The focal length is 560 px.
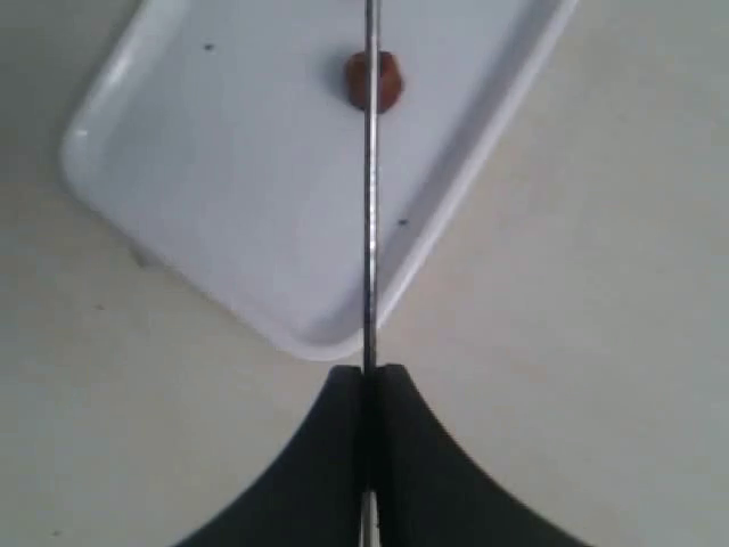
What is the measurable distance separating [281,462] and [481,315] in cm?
15.4

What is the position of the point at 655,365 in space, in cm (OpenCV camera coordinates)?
(10.5, 4.1, 20.3)

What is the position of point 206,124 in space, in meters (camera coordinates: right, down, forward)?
(-0.076, -0.061, 0.274)

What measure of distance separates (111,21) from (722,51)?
0.29m

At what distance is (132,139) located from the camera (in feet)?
0.94

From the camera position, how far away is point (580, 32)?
233 mm

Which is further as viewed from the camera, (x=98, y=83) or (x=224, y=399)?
(x=98, y=83)

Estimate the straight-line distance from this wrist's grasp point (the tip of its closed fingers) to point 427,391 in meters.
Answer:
0.11

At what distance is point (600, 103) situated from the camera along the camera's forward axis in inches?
8.89

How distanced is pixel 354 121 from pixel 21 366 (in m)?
0.21

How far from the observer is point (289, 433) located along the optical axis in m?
0.24

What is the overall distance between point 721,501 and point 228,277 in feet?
0.68

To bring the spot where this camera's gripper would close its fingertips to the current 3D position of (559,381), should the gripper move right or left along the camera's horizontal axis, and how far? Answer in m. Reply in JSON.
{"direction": "right", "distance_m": 0.072}

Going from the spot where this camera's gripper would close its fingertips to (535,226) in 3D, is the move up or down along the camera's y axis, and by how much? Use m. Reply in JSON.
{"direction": "up", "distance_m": 0.043}

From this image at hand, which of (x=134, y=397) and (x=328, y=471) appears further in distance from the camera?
(x=134, y=397)

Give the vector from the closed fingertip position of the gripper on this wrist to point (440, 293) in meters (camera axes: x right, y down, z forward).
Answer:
(0.030, -0.016, 0.109)

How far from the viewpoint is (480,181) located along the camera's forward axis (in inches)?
9.18

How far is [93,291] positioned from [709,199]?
27.2 cm

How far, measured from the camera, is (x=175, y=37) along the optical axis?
0.945 ft

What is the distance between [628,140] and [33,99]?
0.30 metres

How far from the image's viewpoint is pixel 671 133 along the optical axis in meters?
0.22

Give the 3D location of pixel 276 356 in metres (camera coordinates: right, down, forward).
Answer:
(-0.038, 0.046, 0.245)

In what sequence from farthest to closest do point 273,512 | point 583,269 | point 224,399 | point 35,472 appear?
1. point 35,472
2. point 224,399
3. point 583,269
4. point 273,512

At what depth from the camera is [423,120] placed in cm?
24.4

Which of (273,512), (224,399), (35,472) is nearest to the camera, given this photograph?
(273,512)

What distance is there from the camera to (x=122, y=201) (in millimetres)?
280

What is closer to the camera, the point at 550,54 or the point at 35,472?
the point at 550,54
